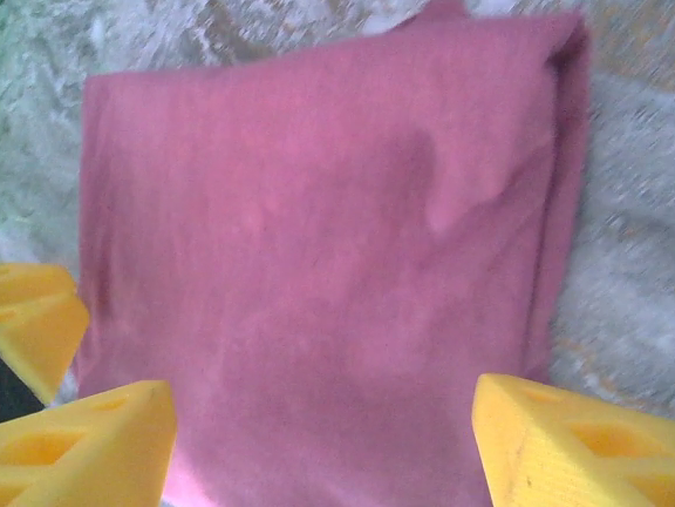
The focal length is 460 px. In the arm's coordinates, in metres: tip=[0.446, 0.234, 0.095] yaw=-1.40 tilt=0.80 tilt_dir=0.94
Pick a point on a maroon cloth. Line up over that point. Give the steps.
Maroon cloth: at (326, 230)
Going straight down, the gripper lands at: (443, 350)
Offset right in the image ≈ -0.044 m
Offset up in the image ≈ 0.042 m
Image right, in the arm's axes = (cos(yaw), sin(yaw)) = (cos(-1.40), sin(-1.40)) = (0.170, -0.985)
Image up, in the arm's axes = (-sin(yaw), cos(yaw)) = (0.985, 0.170)
Move = offset right · image right + offset up · image up = -0.044 · (0.170, -0.985) + 0.042 · (0.985, 0.170) = (0.034, 0.050) m
Target = tip + move = (0.446, 0.234) + (0.034, 0.050) = (0.480, 0.284) m
Distance to move = √(0.034² + 0.050²) = 0.060 m
Lined up before moving (within 0.02 m)? 0.060 ≥ 0.02, so no
